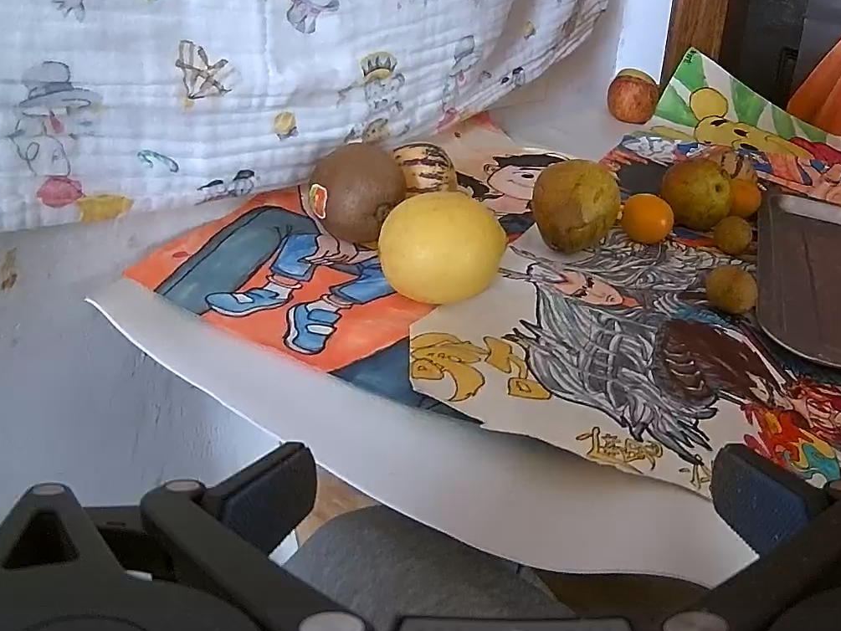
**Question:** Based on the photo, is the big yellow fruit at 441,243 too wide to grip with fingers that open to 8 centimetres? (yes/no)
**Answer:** No

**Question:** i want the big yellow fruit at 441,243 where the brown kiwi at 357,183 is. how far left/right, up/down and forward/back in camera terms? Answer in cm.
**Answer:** Left: 5.3 centimetres, up: 3.8 centimetres, forward: 4.8 centimetres

